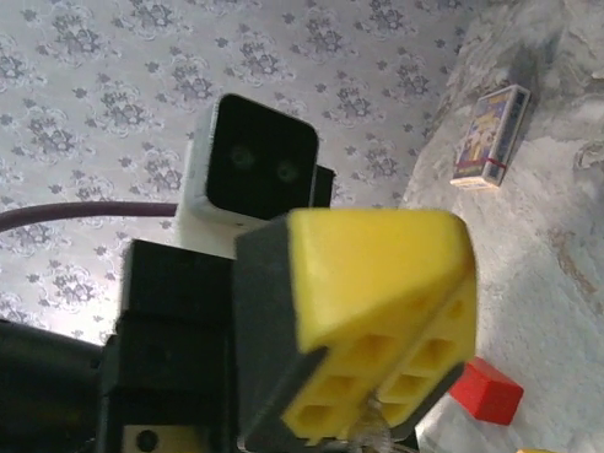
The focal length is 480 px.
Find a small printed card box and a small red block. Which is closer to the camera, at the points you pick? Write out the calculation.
Small printed card box: at (490, 135), depth ≈ 43.0 cm
Small red block: at (486, 389), depth ≈ 32.0 cm
Comparison: 32.0 < 43.0
Answer: small red block
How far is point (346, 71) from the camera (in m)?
0.616
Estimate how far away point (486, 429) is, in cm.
35.3
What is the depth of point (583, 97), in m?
0.358
